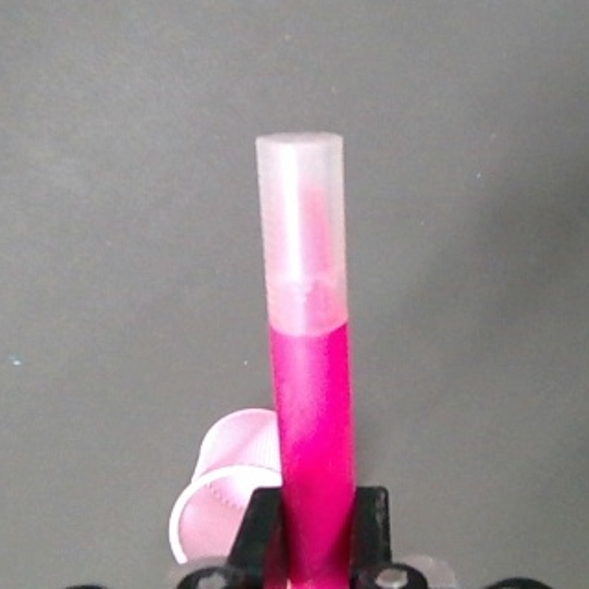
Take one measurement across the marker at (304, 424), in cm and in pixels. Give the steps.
Physical size ≈ 1.4 cm
Edges: (278, 426), (351, 423)
Size in pixels = sqrt((351 - 278)^2 + (426 - 423)^2) = 73 px
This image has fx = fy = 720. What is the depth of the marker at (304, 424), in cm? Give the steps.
Depth = focal length * physical size / size in pixels = 720 * 1.4 / 73 = 13.8 cm
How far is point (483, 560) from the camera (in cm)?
55.9
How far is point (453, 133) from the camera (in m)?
0.48
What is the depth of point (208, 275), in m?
0.49
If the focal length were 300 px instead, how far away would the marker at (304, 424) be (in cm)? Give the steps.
Depth = focal length * physical size / size in pixels = 300 * 1.4 / 73 = 5.8 cm
